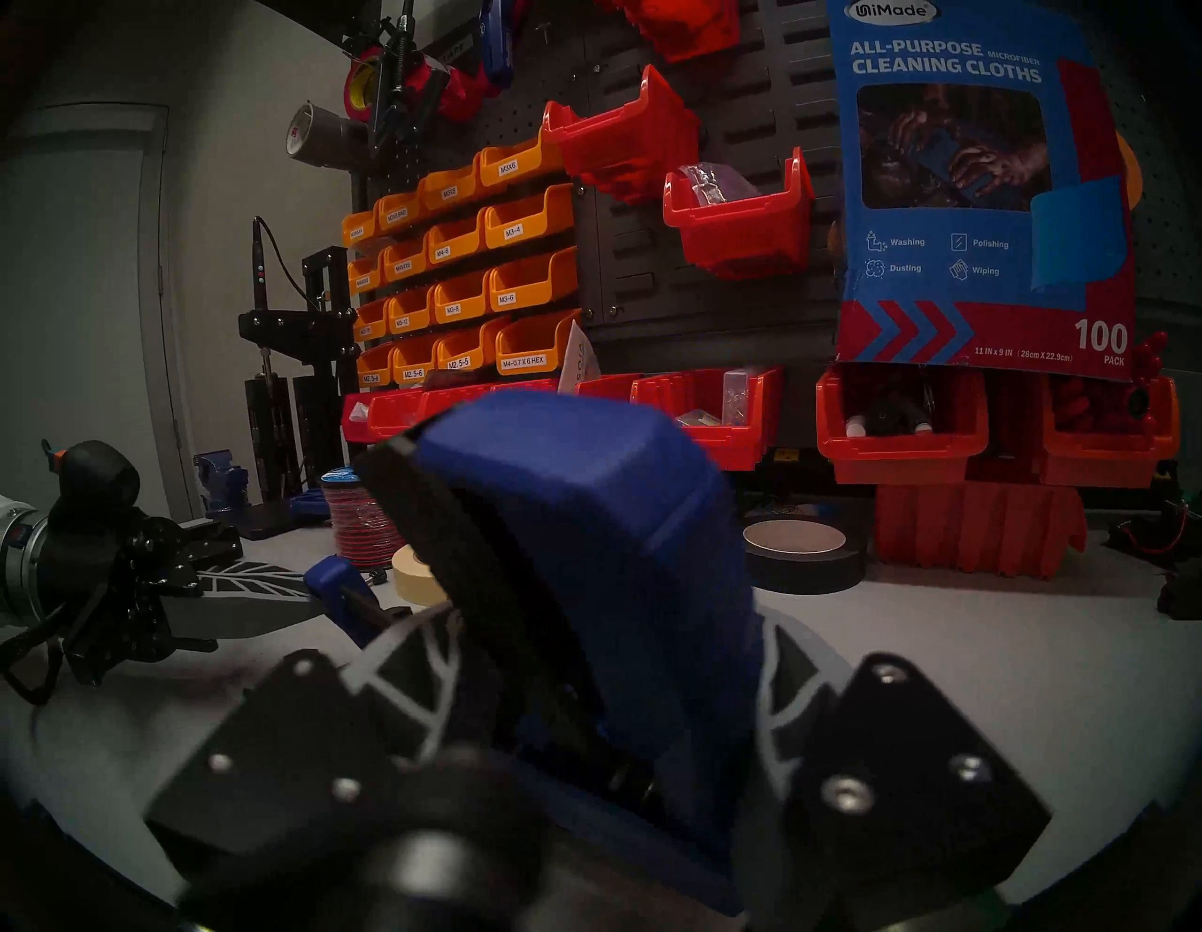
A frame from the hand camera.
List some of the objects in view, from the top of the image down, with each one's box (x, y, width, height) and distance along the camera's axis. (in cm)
1. red plastic bin: [617, 0, 123, 62]; 38.1 cm
2. red plastic bin: [543, 65, 157, 139]; 37.0 cm
3. red plastic bin: [663, 148, 151, 132]; 32.3 cm
4. orange plastic bin: [485, 183, 88, 66]; 49.5 cm
5. orange plastic bin: [487, 246, 91, 65]; 55.7 cm
6. orange plastic bin: [432, 270, 59, 54]; 60.3 cm
7. orange plastic bin: [386, 286, 48, 49]; 65.6 cm
8. orange plastic bin: [354, 299, 34, 43]; 69.4 cm
9. orange plastic bin: [496, 309, 84, 66]; 58.3 cm
10. orange plastic bin: [438, 317, 71, 54]; 57.2 cm
11. orange plastic bin: [392, 333, 50, 53]; 66.0 cm
12. orange plastic bin: [356, 343, 37, 47]; 69.7 cm
13. red plastic bin: [816, 363, 173, 122]; 26.1 cm
14. red plastic bin: [630, 367, 153, 104]; 33.1 cm
15. red wire spool: [321, 467, 83, 103]; 40.6 cm
16. red plastic bin: [875, 482, 211, 97]; 28.2 cm
17. black tape roll: [743, 518, 123, 76]; 32.2 cm
18. beige tape roll: [392, 545, 55, 62]; 33.2 cm

